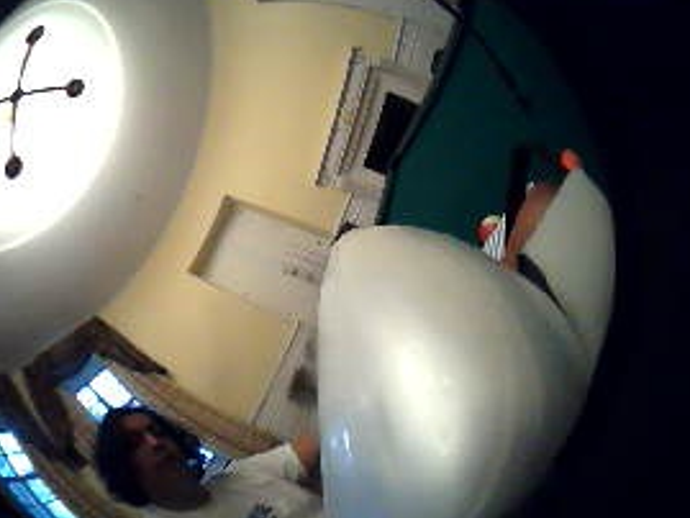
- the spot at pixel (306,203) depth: 9 feet
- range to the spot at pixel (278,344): 8 feet
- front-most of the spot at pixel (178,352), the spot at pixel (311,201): The spot at pixel (178,352)
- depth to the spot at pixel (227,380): 6 feet
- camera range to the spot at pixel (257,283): 9 feet
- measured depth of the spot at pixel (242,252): 9 feet
